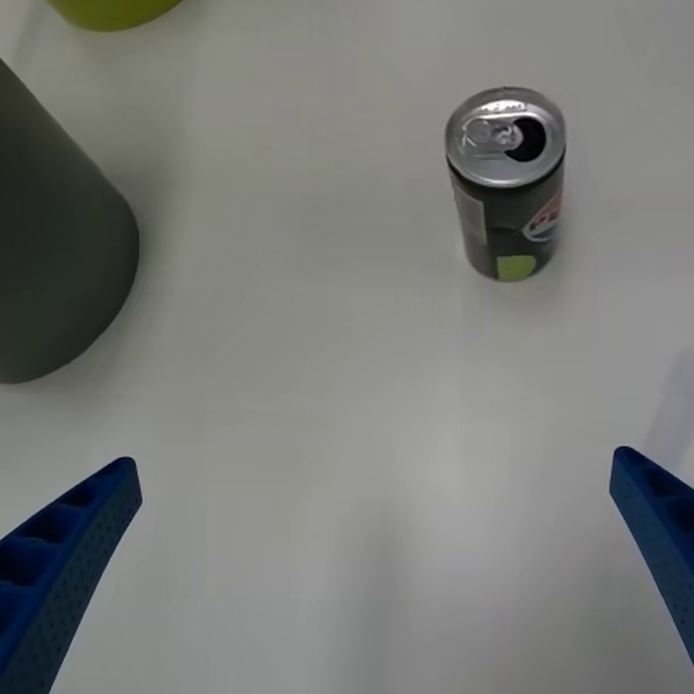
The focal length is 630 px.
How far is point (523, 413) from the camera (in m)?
0.327
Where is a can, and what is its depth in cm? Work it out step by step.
Location: (509, 186)
Endpoints: (451, 183), (562, 183)
Size in pixels = 562 − 451 = 111 px
Physical size ≈ 4.9 cm
Distance from the camera = focal length × physical size / size in pixels = 630 × 4.9 / 111 = 27.8 cm
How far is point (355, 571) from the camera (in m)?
0.316
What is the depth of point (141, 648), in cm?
32.5
